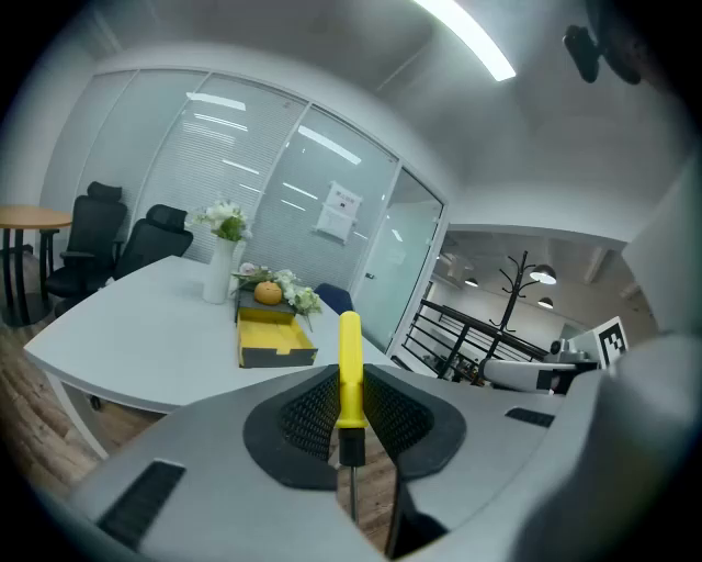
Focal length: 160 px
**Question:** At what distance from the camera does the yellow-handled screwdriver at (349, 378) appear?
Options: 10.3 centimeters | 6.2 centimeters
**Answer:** 10.3 centimeters

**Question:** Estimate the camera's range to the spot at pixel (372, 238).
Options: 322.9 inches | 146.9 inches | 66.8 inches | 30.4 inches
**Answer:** 66.8 inches

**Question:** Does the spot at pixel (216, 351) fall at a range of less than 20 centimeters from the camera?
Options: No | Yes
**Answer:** No

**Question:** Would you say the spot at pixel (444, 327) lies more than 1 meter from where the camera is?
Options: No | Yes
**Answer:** Yes

